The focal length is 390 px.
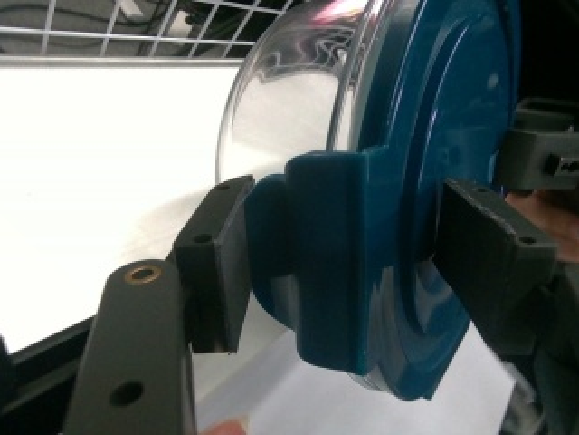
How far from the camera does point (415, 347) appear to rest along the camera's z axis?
0.129 m

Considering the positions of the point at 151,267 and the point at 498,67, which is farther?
the point at 498,67

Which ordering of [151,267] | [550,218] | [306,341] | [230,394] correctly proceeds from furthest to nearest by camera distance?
[230,394]
[550,218]
[306,341]
[151,267]

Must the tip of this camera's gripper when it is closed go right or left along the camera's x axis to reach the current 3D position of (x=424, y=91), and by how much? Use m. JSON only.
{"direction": "right", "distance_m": 0.020}

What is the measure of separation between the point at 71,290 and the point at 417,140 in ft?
0.982

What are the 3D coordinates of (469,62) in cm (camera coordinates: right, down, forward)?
(5.6, -4.8, 11.6)

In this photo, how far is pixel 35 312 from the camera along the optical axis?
290 millimetres

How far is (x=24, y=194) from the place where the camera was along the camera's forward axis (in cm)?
32.6

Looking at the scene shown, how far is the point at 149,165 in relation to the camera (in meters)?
0.411

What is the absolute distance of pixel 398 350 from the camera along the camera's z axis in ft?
0.380

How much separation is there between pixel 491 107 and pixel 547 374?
11.6 centimetres

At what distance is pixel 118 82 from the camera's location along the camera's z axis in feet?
1.478

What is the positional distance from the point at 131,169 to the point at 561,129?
36.0 centimetres

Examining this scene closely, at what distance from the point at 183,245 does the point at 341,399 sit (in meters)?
0.371

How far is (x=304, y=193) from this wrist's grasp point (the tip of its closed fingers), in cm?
1.9

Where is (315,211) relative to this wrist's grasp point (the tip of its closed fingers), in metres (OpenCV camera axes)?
(-0.008, 0.003, -0.016)

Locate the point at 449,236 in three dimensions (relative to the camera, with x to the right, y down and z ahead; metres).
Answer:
(0.042, 0.005, 0.100)

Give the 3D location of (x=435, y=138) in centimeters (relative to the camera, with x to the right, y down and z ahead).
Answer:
(3.8, -2.1, 10.1)

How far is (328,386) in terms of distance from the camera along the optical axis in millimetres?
396

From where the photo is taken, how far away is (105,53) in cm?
46.0

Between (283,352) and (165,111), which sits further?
(165,111)

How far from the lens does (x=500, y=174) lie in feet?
0.512

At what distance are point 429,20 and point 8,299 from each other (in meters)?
0.315

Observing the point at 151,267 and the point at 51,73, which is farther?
the point at 51,73

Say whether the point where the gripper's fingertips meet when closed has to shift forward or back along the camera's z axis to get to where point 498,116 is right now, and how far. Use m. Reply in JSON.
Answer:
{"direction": "forward", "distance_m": 0.052}

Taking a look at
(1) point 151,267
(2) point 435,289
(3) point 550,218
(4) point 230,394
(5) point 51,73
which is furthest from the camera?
(5) point 51,73

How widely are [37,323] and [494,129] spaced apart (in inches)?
12.25
